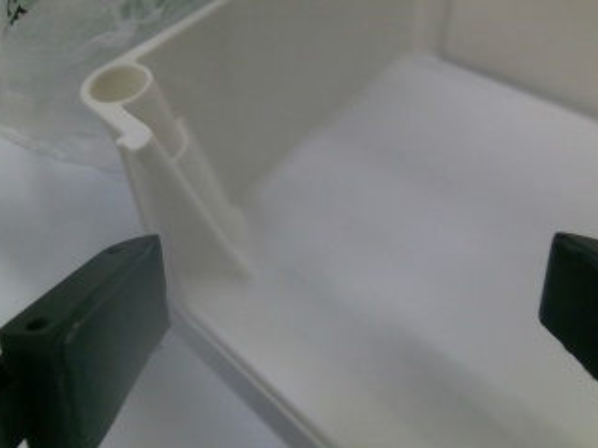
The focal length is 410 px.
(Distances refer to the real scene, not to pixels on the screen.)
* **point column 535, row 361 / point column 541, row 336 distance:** 0.01 meters.
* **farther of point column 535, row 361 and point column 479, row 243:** Point column 479, row 243.
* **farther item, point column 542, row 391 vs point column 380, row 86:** Point column 380, row 86.
